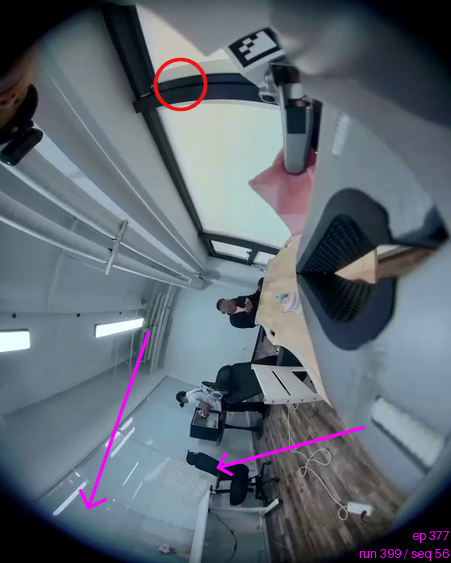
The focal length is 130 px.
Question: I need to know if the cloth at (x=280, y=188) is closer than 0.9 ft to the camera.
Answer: Yes

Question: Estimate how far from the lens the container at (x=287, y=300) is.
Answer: Approx. 1.2 ft

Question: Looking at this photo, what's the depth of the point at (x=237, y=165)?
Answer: Approx. 2.6 ft

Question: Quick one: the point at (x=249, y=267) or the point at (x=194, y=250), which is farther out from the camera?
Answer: The point at (x=249, y=267)

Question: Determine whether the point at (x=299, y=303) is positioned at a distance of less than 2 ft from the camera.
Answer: Yes

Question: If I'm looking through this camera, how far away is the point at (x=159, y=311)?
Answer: Approx. 10.4 ft

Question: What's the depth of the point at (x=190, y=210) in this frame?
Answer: Approx. 4.4 ft

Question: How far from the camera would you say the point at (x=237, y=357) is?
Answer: Approx. 11.0 ft

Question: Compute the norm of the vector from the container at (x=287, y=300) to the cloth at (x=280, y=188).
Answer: Approx. 1.0 ft

